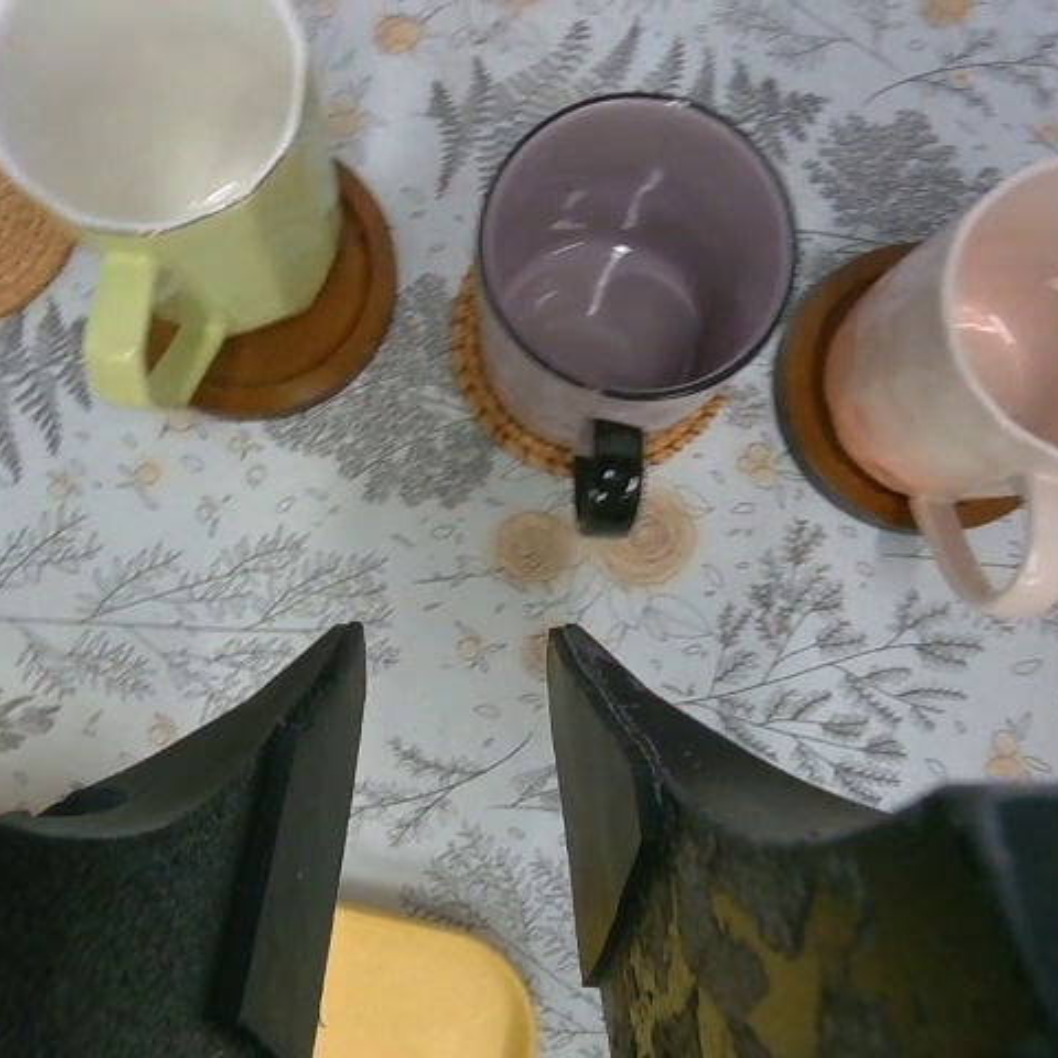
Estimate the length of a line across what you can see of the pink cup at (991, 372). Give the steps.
True size ≈ 11.6 cm
Edges: (991, 192), (991, 611)
Apparent size = 611 - 192 = 419 px
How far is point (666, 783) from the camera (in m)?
0.08
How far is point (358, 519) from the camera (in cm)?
32.1
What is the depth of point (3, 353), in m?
0.33
